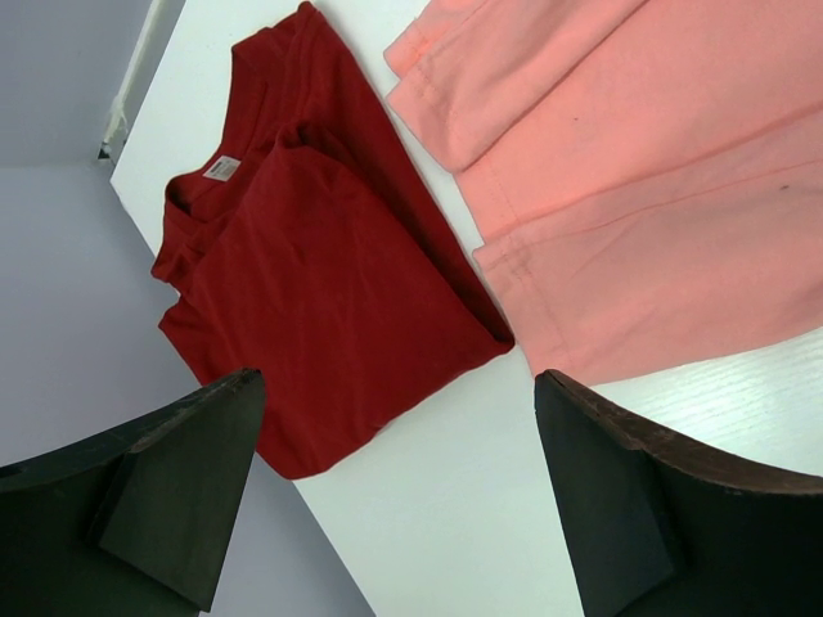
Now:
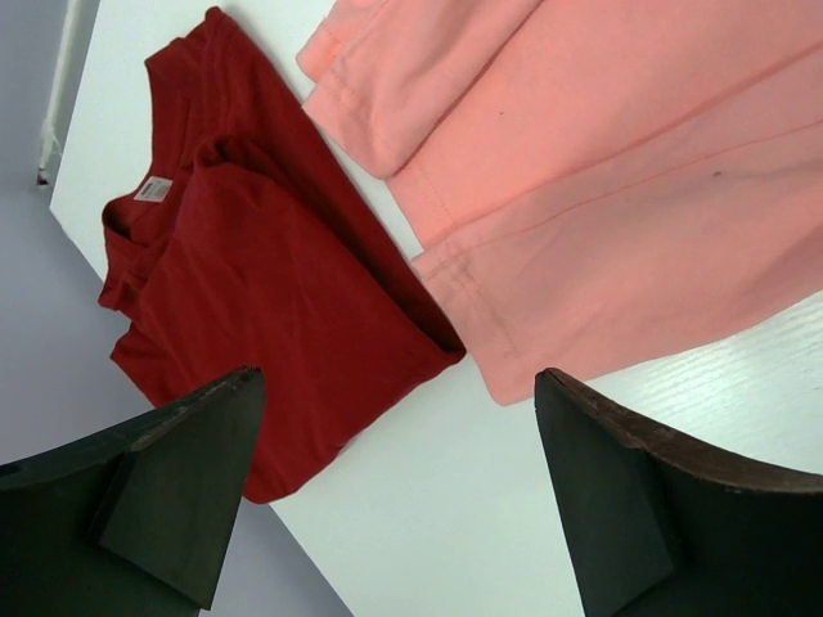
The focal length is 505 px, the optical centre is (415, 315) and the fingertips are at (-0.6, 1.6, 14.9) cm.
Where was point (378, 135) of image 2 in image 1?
[454, 131]
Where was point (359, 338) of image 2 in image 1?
[414, 322]
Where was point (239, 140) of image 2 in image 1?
[318, 127]
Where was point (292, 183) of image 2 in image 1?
[362, 171]
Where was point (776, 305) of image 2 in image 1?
out of view
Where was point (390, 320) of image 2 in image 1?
[447, 307]
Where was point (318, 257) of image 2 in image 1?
[382, 242]
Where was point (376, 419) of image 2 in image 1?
[419, 403]
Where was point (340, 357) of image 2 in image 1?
[392, 340]
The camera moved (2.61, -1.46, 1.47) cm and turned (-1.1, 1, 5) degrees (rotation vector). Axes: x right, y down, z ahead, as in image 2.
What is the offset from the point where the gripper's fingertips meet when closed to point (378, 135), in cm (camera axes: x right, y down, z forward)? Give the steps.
In image 1: (454, 131)
Lens distortion: small
Corrected for the turn = (454, 131) rotated by (1.1, -1, -5) degrees = (429, 118)
Shift in x = 429 - 378 = 51 px
Pixels from centre = 429 - 415 = 14 px
Depth = (focal length × move right - pixels from centre × move ahead) / shift = (505 × 2.61 - 14 × 1.47) / 51 = (1318.05 - 20.58) / 51 = 1297.47 / 51 = 25.4 cm
Right of the camera = (x - centre x) × depth / focal length = (378 - 415) × 25.4 / 505 = -1.9 cm
Down from the camera = (y - centre y) × depth / focal length = (135 - 315) × 25.4 / 505 = -9.1 cm
From the fingertips = (right, down, depth) - fingertips = (-1.9, -9.1, 25.4) - (-0.6, 1.6, 14.9) = (-1.3, -10.7, 10.5) cm
Between the fingers? no
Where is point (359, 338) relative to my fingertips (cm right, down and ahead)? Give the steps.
In image 1: (414, 322)
Lens distortion: small
Corrected for the turn = (414, 322) rotated by (1.1, -1, -5) degrees = (405, 313)
Shift in x = 405 - 359 = 46 px
Pixels from centre = 405 - 415 = -10 px
Depth = (focal length × move right - pixels from centre × move ahead) / shift = (505 × 2.61 - (-10) × 1.47) / 46 = (1318.05 - (-14.7)) / 46 = 1332.75 / 46 = 29.0 cm
Right of the camera = (x - centre x) × depth / focal length = (359 - 415) × 29.0 / 505 = -3.2 cm
Down from the camera = (y - centre y) × depth / focal length = (338 - 315) × 29.0 / 505 = 1.3 cm
From the fingertips = (right, down, depth) - fingertips = (-3.2, 1.3, 29.0) - (-0.6, 1.6, 14.9) = (-2.6, -0.3, 14.1) cm
Between the fingers? no
